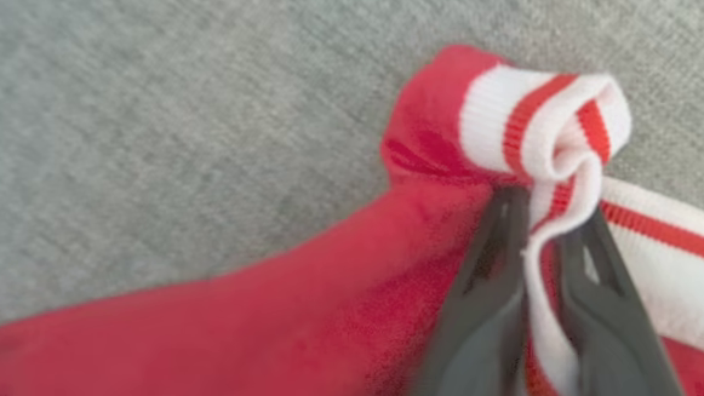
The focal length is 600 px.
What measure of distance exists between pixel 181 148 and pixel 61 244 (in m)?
0.03

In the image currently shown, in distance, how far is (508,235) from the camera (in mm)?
85

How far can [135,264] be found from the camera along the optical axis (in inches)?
4.19

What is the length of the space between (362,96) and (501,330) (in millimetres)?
41

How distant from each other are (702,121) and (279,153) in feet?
0.22

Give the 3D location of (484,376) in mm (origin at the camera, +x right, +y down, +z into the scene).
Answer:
(15, 20, 68)

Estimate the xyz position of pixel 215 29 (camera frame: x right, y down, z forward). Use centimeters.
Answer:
(-2.0, -2.5, 9.5)

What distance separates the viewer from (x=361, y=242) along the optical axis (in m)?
0.09

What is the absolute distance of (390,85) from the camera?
9.1 cm

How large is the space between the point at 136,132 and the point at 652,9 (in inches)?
3.18

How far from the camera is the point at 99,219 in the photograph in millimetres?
106

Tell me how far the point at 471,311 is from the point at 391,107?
0.112 ft

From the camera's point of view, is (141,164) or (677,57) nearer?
(677,57)

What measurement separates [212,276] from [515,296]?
1.94 inches

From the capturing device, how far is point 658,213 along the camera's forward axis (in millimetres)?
86

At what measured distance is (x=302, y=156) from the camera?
97 mm

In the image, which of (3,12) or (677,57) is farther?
(3,12)

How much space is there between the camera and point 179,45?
0.10 m

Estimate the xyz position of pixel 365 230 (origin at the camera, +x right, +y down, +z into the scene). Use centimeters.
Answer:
(0.2, 0.5, 9.4)

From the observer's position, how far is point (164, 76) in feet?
0.32
